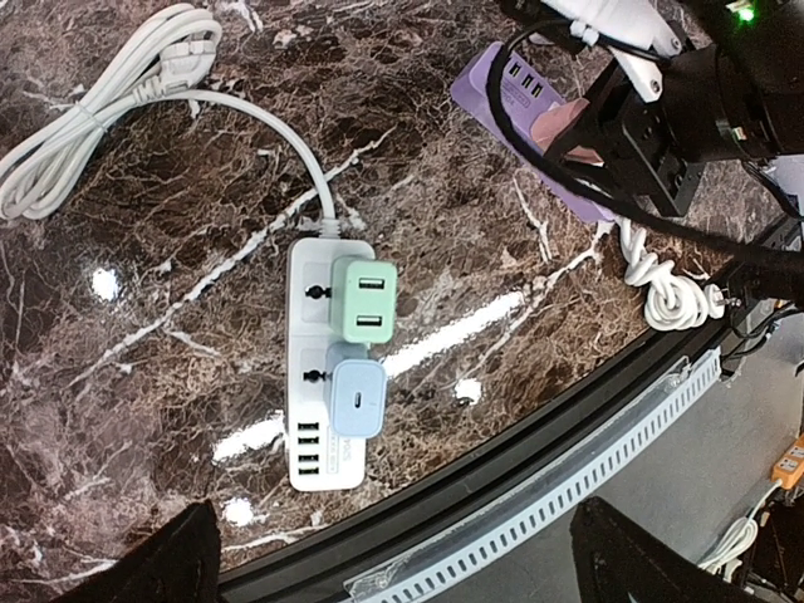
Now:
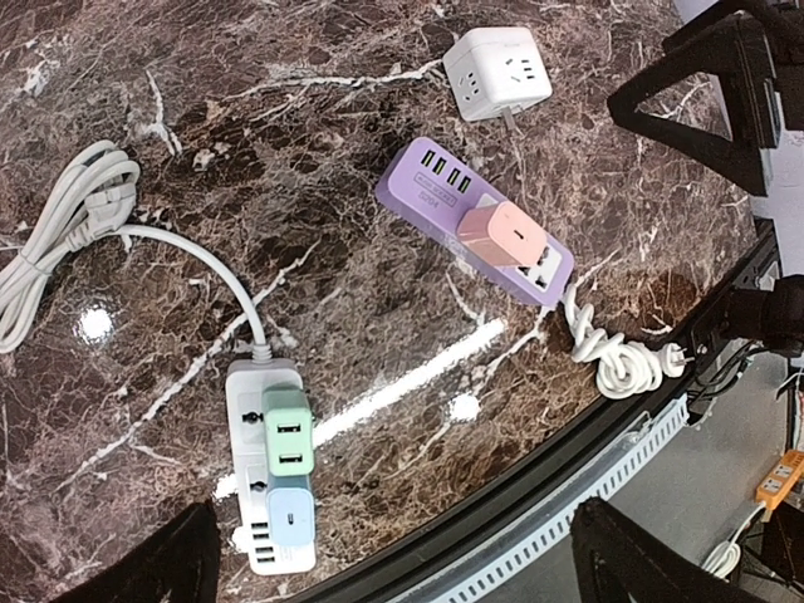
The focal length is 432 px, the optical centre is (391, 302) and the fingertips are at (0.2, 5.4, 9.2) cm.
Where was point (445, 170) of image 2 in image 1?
[520, 74]
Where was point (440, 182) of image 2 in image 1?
[515, 84]
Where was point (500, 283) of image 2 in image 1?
[563, 195]
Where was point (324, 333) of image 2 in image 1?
[394, 219]
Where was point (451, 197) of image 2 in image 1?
[525, 99]
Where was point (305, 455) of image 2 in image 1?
[385, 320]
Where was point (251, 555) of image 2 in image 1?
[293, 465]
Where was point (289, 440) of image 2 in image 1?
[370, 298]
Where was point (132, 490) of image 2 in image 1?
[159, 386]
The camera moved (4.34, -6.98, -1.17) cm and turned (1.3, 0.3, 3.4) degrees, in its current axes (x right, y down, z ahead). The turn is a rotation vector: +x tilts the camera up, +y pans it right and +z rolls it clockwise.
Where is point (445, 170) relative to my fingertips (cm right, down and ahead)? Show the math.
In image 1: (520, 74)
Lens distortion: too large to triangulate
Depth ≈ 28.0 cm
Right of the camera ≈ 3.6 cm
Down from the camera ≈ -8.9 cm
Offset = (right, down, depth) - fingertips = (3.6, -8.9, 28.0) - (0.2, 5.4, 9.2) = (3.4, -14.3, 18.8) cm
Is that point where the fingertips would close? no
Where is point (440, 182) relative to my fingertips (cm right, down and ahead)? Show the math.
In image 1: (515, 84)
Lens distortion: too large to triangulate
Depth ≈ 28.0 cm
Right of the camera ≈ 3.3 cm
Down from the camera ≈ -8.0 cm
Offset = (right, down, depth) - fingertips = (3.3, -8.0, 28.0) - (0.2, 5.4, 9.2) = (3.1, -13.4, 18.8) cm
Is that point where the fingertips would close? no
